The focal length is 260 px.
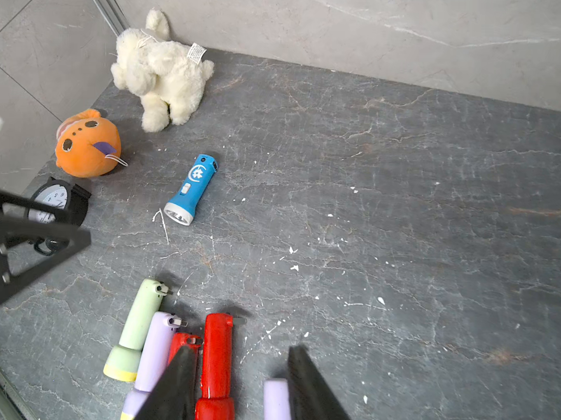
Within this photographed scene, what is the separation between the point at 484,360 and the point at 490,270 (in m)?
0.10

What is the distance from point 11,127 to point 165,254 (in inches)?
19.26

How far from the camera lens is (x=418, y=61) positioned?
446mm

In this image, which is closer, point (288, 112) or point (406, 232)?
point (406, 232)

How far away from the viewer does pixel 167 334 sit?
1.080ft

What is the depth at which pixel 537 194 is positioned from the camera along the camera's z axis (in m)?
0.38

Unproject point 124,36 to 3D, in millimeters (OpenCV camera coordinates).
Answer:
(-313, -326, 482)

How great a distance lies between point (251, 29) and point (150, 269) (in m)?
0.47

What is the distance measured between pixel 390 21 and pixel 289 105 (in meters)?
0.18

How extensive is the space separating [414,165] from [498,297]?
0.589 ft

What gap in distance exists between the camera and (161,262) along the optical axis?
399 millimetres

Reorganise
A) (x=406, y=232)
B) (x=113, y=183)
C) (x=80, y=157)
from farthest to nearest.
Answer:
(x=113, y=183) → (x=80, y=157) → (x=406, y=232)

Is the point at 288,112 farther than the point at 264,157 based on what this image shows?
Yes

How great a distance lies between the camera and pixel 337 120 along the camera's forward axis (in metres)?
0.46

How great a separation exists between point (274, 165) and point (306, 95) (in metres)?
0.15

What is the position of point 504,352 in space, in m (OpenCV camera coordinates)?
(0.234, 0.142, 0.318)

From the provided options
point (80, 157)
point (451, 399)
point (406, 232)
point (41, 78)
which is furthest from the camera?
point (41, 78)

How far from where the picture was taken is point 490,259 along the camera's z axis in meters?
0.35

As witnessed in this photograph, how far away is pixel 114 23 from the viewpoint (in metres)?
0.62

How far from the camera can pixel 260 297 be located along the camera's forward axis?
36.4 centimetres

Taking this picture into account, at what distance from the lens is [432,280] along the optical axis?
352 mm

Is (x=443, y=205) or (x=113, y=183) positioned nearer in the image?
(x=443, y=205)

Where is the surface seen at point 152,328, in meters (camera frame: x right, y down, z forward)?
(-0.175, 0.150, 0.333)
